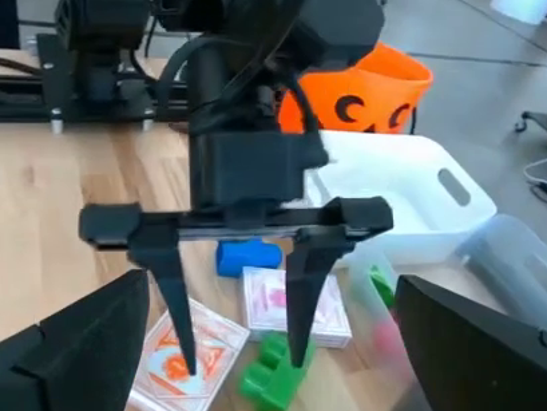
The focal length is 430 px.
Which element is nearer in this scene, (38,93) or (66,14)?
(66,14)

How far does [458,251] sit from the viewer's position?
1.625 feet

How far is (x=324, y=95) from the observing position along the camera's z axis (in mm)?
500

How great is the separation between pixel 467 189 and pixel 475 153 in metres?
2.506

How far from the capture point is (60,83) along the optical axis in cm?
50.9

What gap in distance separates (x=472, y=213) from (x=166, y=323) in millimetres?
353

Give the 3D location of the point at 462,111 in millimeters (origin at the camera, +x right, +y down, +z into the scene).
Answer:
(1322, -660, 3230)

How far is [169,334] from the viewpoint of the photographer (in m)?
0.326

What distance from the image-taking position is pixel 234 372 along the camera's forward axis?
13.18 inches

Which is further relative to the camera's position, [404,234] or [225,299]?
[404,234]

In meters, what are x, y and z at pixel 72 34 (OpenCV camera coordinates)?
(-0.208, -0.178, 0.437)

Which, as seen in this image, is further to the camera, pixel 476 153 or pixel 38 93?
pixel 476 153

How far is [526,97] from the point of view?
3.861 metres

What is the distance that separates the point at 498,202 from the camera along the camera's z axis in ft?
7.922

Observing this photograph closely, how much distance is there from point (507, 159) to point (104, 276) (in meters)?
2.963

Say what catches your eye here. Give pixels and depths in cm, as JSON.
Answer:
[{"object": "blue brick", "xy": [246, 257], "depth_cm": 39.3}]

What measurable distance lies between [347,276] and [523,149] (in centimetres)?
305.0

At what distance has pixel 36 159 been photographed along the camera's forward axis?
0.441 m
